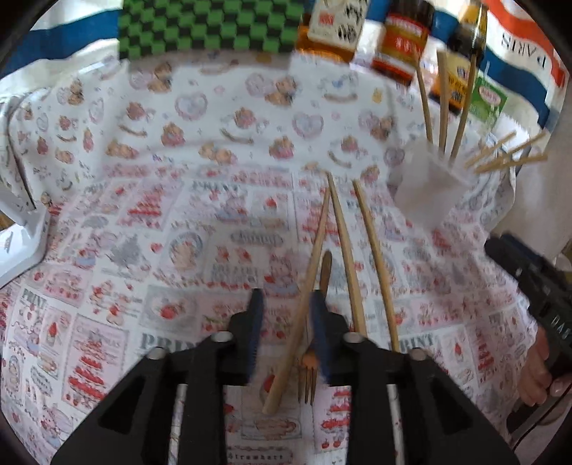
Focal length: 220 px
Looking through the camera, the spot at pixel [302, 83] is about 7.3 in away.
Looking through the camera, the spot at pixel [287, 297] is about 6.1 in away.
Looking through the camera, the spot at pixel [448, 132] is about 8.8 in away.
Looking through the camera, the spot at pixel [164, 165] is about 9.2 in away.
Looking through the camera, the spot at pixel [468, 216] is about 12.0 in away.
